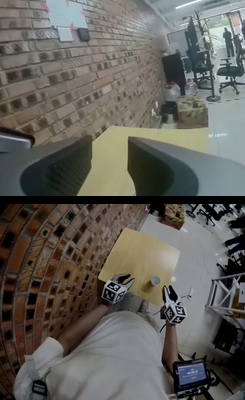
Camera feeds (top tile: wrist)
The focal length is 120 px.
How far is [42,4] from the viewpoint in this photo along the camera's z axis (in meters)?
0.43

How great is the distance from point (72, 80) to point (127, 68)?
668mm

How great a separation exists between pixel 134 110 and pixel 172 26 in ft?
15.69

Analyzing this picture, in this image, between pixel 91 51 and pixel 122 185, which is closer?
pixel 122 185

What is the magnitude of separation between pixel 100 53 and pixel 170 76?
2006 mm

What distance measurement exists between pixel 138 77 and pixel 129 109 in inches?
16.94

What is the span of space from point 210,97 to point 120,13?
224.9 centimetres

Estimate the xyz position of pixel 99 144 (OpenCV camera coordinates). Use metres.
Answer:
(-0.132, 0.279, 0.671)

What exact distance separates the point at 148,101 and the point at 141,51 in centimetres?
68.8

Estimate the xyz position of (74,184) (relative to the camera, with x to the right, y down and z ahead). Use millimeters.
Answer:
(-35, 68, 78)

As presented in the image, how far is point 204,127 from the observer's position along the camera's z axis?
1.50 m

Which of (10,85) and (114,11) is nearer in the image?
(10,85)

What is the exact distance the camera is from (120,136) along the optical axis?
707 millimetres

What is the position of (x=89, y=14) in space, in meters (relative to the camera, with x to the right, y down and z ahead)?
(-0.249, -0.636, 0.733)

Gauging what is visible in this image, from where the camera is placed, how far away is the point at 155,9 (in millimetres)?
2961

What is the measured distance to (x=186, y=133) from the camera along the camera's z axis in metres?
0.56

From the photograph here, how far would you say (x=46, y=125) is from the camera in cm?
48.6

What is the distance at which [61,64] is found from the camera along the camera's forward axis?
562 millimetres

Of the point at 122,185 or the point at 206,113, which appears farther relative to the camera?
the point at 206,113

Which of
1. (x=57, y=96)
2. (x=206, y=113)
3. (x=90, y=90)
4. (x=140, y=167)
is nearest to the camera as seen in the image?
(x=140, y=167)

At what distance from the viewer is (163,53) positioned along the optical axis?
2634mm

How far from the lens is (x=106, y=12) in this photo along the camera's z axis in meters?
0.91

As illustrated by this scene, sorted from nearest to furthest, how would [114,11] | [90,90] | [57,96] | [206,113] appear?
[57,96]
[90,90]
[114,11]
[206,113]
